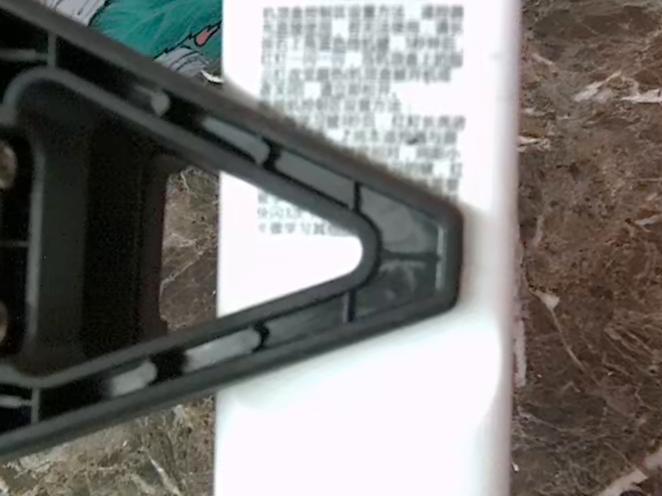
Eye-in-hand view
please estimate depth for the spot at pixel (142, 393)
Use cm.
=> Around 9.6 cm
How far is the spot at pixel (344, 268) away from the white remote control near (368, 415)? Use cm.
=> Around 2.2 cm
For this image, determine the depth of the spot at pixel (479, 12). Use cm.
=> Around 10.8 cm
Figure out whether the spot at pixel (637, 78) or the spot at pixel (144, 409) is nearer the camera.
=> The spot at pixel (144, 409)
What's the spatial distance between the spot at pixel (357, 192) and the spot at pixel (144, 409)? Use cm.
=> Around 4.3 cm
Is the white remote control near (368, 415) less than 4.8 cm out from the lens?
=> Nope
